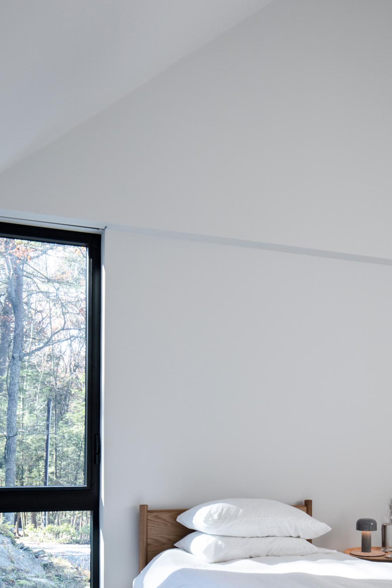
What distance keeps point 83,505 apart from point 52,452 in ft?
1.02

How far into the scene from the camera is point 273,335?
3898 millimetres

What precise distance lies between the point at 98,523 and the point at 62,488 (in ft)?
0.85

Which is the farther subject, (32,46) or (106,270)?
(106,270)

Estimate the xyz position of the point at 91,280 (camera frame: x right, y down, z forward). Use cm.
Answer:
(-54, -7, 377)

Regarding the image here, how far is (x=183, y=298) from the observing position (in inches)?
148

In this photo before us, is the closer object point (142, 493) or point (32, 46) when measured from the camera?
point (32, 46)

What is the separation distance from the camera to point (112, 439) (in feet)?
11.5

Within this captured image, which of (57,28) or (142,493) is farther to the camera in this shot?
(142,493)

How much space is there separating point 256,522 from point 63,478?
1006mm

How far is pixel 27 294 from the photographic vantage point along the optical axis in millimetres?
3688

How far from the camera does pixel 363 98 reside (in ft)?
13.7

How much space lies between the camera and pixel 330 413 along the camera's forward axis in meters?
3.97

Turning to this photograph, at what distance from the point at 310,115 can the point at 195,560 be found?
2467 mm

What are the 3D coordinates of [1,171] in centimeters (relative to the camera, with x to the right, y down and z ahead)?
(-89, -56, 341)

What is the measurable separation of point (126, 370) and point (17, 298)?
2.17 feet

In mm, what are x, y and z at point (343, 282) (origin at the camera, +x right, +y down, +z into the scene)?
(861, -64, 4098)

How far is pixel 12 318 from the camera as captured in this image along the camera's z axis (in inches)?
143

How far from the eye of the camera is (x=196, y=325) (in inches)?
148

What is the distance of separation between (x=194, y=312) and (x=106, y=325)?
1.55ft

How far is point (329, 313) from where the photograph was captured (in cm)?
404
